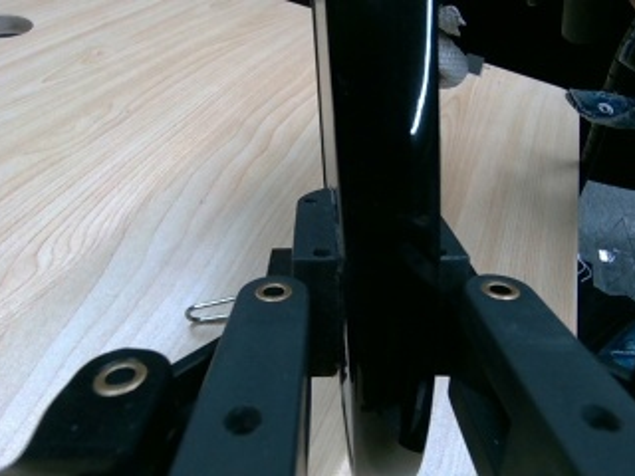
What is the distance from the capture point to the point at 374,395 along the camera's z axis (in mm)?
78

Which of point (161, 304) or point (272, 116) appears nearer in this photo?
point (161, 304)

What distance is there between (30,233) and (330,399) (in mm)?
186

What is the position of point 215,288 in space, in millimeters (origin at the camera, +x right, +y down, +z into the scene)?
(-54, 27, 230)

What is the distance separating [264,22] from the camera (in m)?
0.469

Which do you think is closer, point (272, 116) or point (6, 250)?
point (6, 250)

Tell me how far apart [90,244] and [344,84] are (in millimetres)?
220

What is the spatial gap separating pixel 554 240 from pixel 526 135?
13.0 cm

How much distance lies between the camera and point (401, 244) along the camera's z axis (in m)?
0.070

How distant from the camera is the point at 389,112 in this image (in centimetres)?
6.4

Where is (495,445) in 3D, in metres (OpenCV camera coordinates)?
(0.028, 0.032, 0.066)

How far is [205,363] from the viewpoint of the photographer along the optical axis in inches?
2.90

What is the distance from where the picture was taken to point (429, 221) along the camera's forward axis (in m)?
0.069

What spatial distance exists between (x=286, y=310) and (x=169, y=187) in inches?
8.95

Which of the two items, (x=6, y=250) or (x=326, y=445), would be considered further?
(x=6, y=250)

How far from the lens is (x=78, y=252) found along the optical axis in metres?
0.235

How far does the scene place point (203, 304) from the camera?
0.222m
